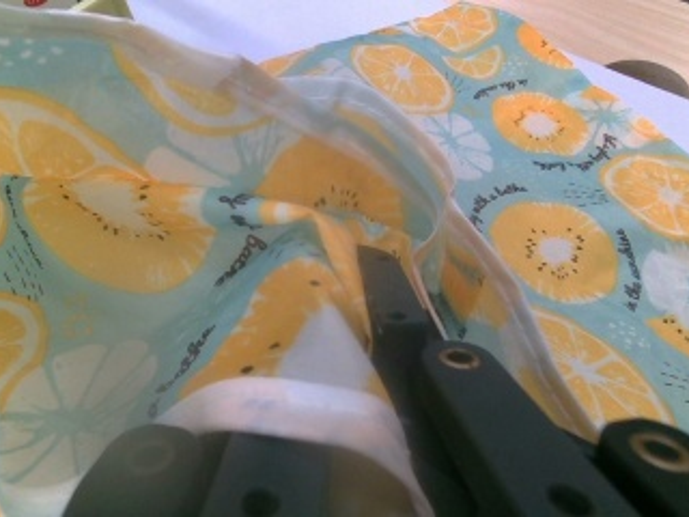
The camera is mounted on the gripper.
distance camera to the surface at (x=601, y=106): 24.4 cm
the surface at (x=438, y=418) depth value: 6.5 cm
camera proximity the surface at (x=468, y=136) vs the surface at (x=552, y=274): the surface at (x=552, y=274)
the surface at (x=640, y=274) vs the surface at (x=470, y=80) nearer: the surface at (x=640, y=274)
the surface at (x=580, y=380) camera distance: 16.8 cm
the surface at (x=580, y=380) ↔ the surface at (x=438, y=418) distance: 12.5 cm
